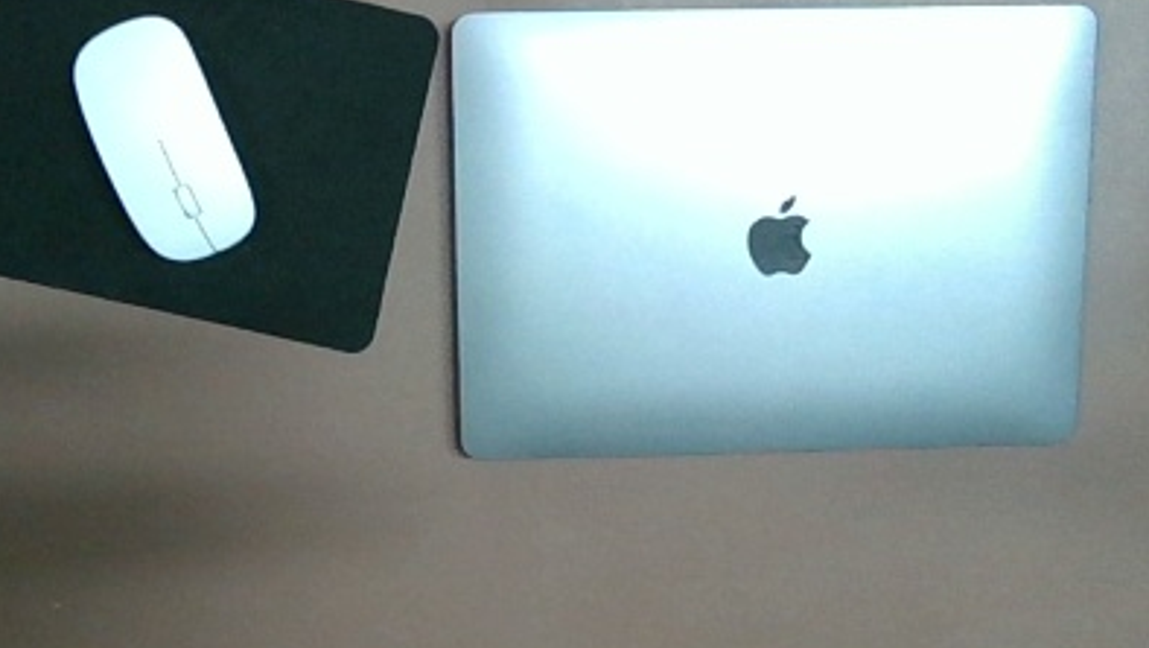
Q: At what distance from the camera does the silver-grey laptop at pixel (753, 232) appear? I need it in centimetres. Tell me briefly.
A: The distance from the camera to the silver-grey laptop at pixel (753, 232) is 53.7 centimetres.
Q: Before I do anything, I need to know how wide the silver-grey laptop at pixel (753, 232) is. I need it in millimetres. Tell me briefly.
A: Width-wise, the silver-grey laptop at pixel (753, 232) comes in at 209 millimetres.
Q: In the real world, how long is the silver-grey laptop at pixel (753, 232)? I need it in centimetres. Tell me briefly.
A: The longest visible dimension of the silver-grey laptop at pixel (753, 232) is 30.4 centimetres.
